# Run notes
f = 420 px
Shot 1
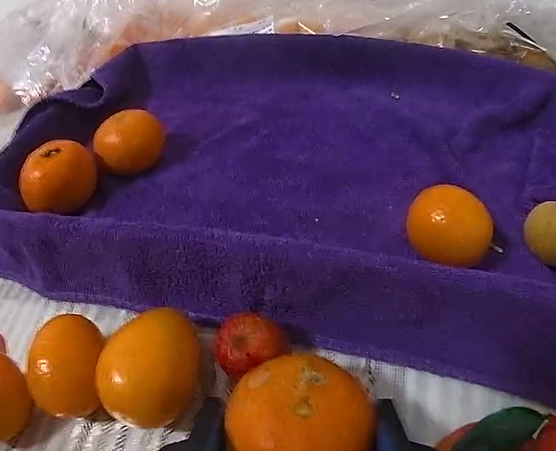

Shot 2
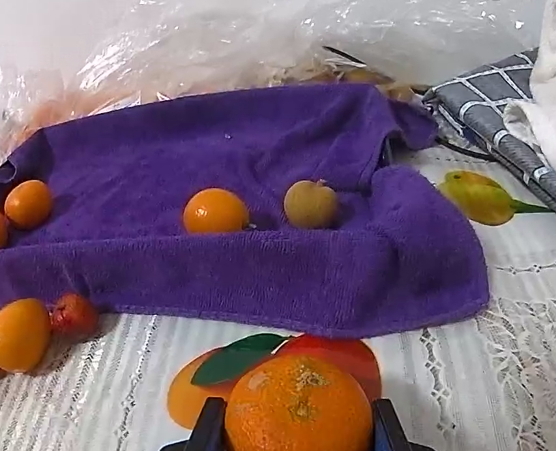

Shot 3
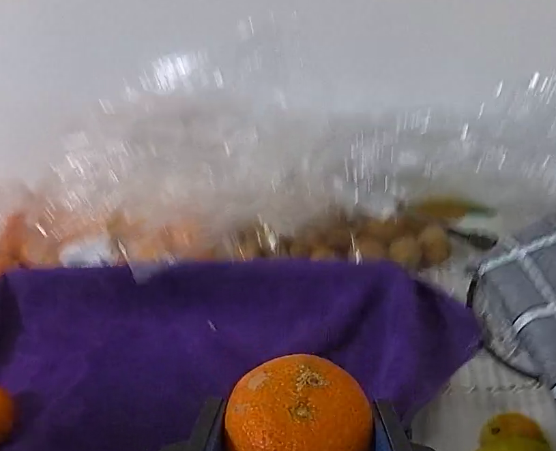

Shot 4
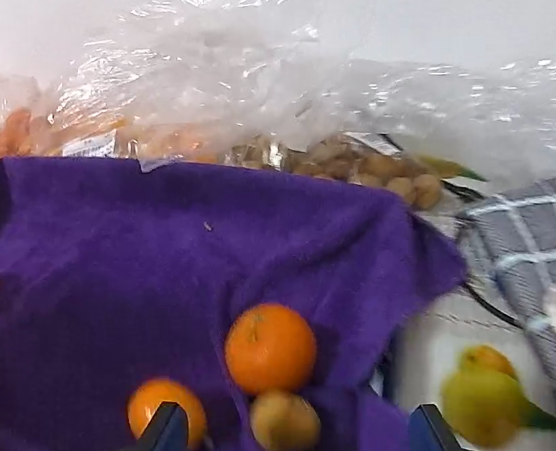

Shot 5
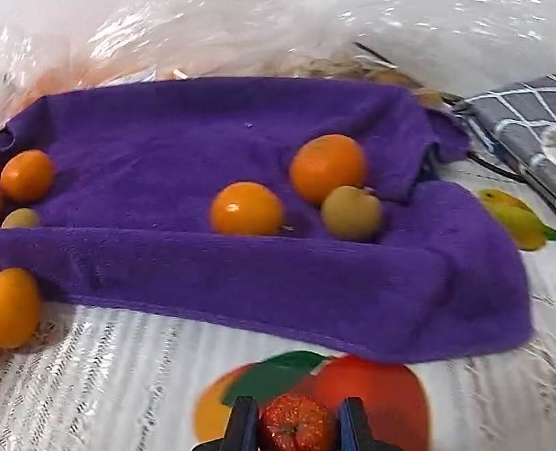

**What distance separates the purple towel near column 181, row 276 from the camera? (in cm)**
approximately 16.1 cm

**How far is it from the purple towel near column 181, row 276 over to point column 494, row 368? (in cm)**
approximately 13.0 cm

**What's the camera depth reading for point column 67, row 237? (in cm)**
approximately 16.3 cm

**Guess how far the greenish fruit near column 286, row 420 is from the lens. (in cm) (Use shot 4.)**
approximately 15.1 cm

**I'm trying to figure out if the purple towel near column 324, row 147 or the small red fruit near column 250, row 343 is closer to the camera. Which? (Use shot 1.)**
the small red fruit

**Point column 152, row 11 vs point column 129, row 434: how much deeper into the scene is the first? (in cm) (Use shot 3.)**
approximately 10.0 cm

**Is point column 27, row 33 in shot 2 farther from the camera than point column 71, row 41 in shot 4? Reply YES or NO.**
YES

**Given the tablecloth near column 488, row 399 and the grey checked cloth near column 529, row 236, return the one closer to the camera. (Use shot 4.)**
the tablecloth

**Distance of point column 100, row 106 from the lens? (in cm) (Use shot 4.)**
approximately 32.2 cm

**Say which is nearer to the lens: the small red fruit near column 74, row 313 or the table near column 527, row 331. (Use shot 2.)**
the table

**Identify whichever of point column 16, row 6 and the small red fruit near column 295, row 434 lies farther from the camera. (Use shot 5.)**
point column 16, row 6

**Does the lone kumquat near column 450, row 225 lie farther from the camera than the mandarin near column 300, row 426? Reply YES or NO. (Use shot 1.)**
YES

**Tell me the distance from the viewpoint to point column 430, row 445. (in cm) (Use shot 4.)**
approximately 8.4 cm

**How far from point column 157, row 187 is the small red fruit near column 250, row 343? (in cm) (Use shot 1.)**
approximately 11.7 cm

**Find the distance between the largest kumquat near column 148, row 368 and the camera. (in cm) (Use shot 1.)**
approximately 11.0 cm

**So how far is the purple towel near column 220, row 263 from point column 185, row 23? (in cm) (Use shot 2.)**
approximately 33.5 cm

